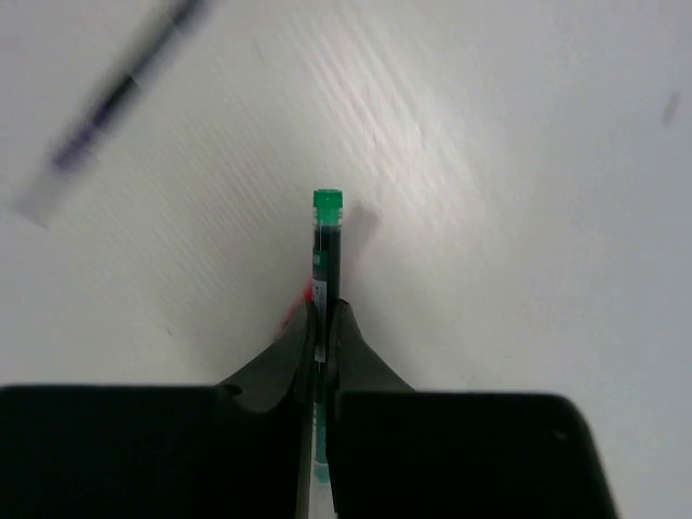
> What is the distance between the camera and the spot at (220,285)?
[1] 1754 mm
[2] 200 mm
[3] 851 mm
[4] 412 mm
2
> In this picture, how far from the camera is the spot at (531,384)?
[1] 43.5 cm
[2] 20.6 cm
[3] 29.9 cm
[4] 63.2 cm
2
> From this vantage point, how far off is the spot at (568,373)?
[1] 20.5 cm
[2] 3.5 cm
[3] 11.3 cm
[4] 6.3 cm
1
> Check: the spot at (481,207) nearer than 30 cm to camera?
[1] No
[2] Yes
2
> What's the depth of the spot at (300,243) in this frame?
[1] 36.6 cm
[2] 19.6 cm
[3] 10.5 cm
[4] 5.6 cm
2
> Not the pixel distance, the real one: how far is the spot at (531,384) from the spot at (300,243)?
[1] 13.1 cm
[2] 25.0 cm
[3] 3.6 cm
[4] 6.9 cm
1
